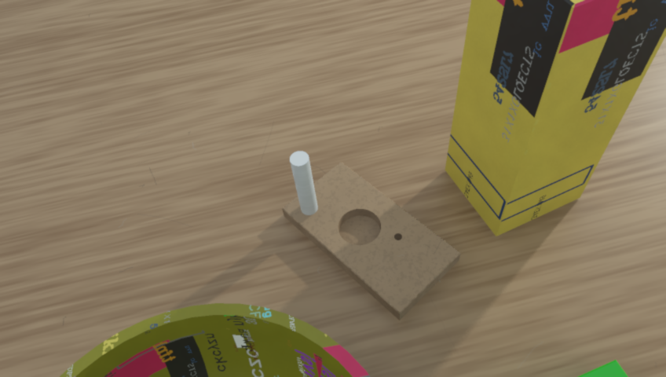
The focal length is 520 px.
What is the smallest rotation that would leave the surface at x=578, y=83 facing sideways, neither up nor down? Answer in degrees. 0 deg.
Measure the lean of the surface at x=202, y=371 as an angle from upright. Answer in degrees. 32 deg.
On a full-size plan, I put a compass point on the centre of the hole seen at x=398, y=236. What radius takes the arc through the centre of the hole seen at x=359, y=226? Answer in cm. 2 cm.
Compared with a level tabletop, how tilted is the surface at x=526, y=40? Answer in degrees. 90 deg.
